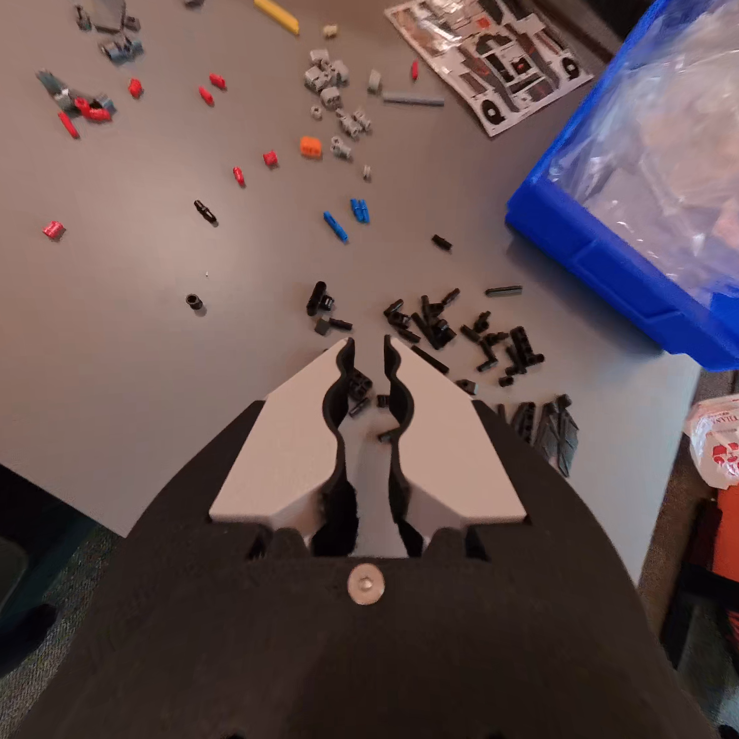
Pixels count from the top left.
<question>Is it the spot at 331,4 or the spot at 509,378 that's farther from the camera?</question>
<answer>the spot at 331,4</answer>
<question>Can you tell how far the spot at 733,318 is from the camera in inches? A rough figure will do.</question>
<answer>9 inches</answer>
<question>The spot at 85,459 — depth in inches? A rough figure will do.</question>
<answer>7 inches</answer>
